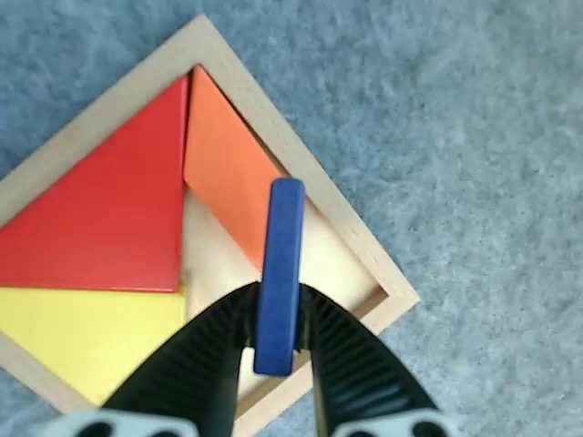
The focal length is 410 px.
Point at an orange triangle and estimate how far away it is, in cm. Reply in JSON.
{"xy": [229, 174], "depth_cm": 13.1}
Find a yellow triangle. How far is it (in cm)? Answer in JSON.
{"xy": [86, 338], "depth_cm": 13.6}
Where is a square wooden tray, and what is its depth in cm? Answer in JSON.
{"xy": [238, 81], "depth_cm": 12.7}
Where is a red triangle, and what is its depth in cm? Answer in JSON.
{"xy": [110, 219], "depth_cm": 12.7}
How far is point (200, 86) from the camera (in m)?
0.12
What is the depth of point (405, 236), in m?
0.16
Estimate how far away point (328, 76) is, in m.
0.14
